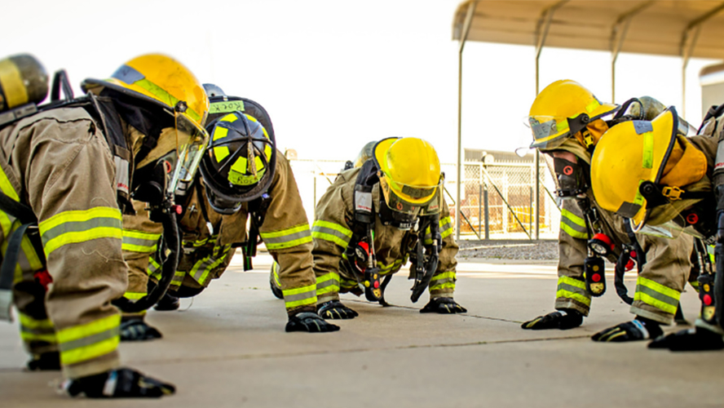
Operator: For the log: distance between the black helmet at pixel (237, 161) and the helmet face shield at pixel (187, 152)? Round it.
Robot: Estimated: 0.8 m.
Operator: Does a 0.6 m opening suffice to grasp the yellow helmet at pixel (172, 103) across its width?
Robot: yes
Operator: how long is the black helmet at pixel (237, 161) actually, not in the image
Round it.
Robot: About 0.4 m.
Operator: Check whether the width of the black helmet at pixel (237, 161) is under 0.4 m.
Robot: yes
